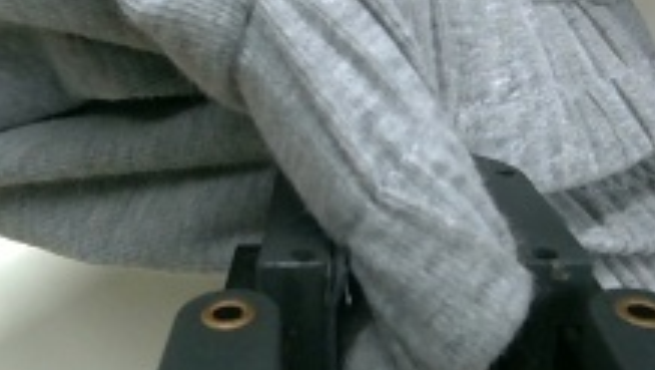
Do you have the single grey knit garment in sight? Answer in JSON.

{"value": true}

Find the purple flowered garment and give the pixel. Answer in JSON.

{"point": null}

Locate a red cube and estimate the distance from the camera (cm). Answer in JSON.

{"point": null, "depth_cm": null}

